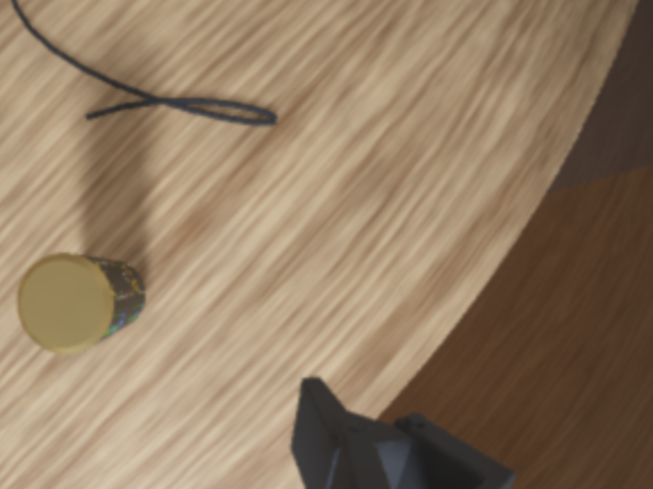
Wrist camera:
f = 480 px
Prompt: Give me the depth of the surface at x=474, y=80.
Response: 42.8 cm

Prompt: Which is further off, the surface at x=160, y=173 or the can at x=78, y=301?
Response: the surface at x=160, y=173

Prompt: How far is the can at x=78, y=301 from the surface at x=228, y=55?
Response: 25.0 cm

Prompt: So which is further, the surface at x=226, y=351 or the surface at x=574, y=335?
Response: the surface at x=574, y=335

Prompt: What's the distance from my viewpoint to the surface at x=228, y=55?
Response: 37.4 cm

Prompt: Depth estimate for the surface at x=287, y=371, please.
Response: 36.9 cm

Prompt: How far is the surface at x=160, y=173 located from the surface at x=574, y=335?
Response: 64.7 cm

